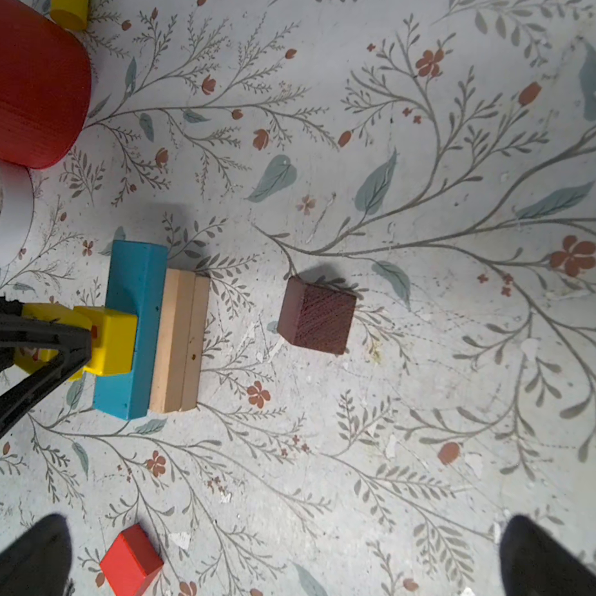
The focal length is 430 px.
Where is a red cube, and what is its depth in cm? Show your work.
Location: (130, 562)
Endpoints: (115, 541), (145, 589)
Apparent size = √((145 - 115)² + (589 - 541)²) = 57 px
True size ≈ 3.2 cm
Depth = focal length · true size / apparent size = 430 · 3.2 / 57 = 24.1 cm
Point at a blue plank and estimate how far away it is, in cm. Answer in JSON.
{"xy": [138, 261], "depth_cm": 23.3}
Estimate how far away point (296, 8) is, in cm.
24.7
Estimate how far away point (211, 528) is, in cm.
25.3
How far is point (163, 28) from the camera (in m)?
0.296
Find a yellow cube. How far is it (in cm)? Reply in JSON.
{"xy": [113, 326], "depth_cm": 21.7}
